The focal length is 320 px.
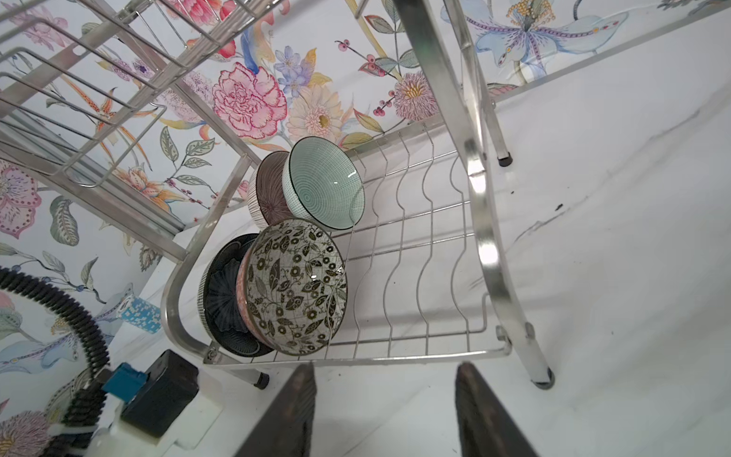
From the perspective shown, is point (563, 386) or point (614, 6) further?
point (614, 6)

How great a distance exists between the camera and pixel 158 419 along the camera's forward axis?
0.196 m

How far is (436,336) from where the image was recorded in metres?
0.308

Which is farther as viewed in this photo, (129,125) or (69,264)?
(69,264)

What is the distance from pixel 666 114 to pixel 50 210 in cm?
104.2

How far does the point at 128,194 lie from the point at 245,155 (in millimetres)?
557

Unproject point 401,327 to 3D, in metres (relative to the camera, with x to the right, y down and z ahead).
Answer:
(0.039, 0.095, 0.337)

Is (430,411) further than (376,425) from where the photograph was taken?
No

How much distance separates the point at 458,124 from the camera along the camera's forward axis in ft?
0.539

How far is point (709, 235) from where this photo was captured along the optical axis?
22.9 centimetres

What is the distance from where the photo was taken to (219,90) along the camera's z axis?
1.863ft

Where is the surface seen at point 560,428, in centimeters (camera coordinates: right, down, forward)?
(13.7, 12.9, 22.6)

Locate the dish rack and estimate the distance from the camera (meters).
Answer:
(488, 245), 0.169 meters

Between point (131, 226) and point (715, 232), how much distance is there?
489 millimetres

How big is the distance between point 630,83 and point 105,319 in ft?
3.369

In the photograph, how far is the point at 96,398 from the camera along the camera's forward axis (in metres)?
0.197

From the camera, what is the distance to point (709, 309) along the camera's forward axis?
0.690 ft

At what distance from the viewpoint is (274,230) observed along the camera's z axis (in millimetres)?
303
